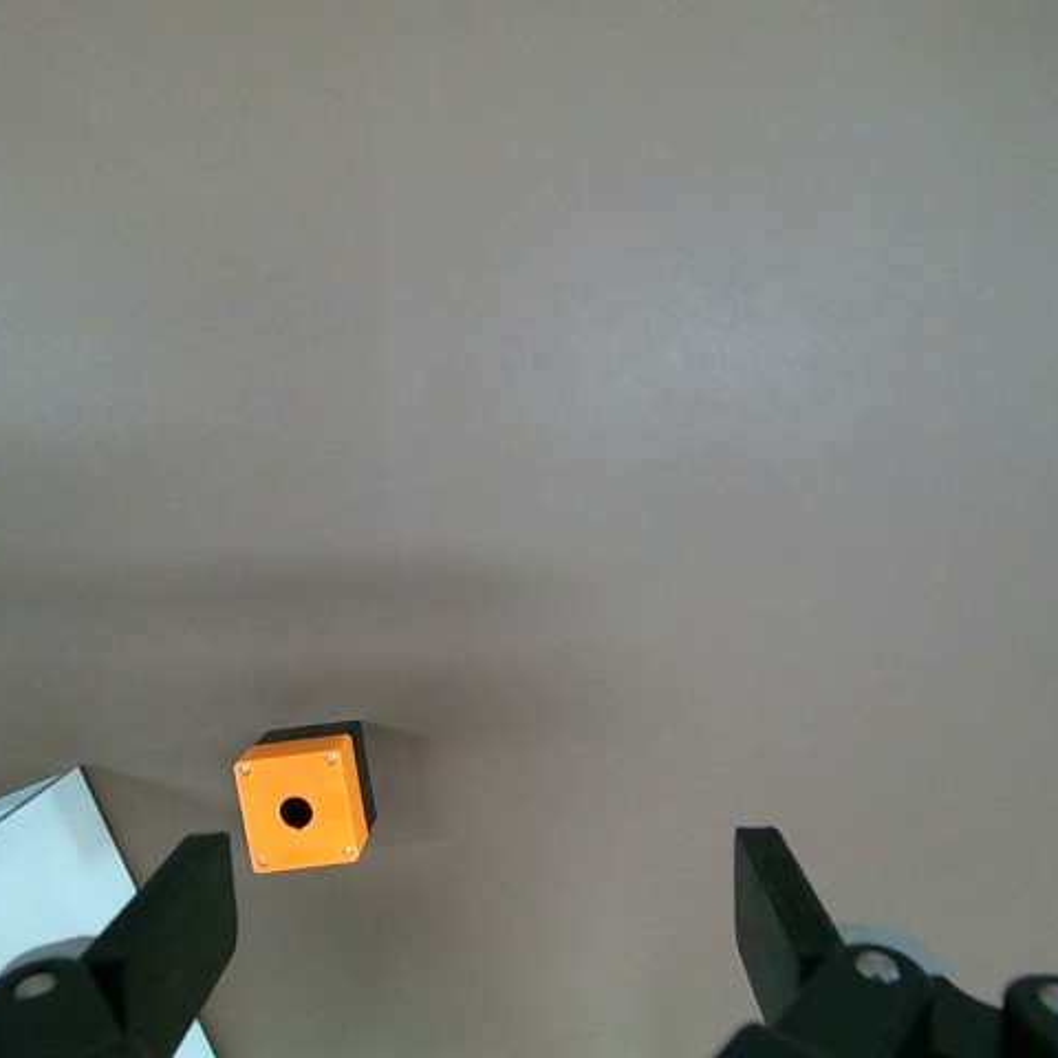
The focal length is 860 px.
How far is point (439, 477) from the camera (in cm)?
59.5
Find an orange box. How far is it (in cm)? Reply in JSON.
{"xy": [303, 781], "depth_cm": 55.7}
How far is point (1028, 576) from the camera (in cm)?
59.4
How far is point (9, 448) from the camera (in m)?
0.598
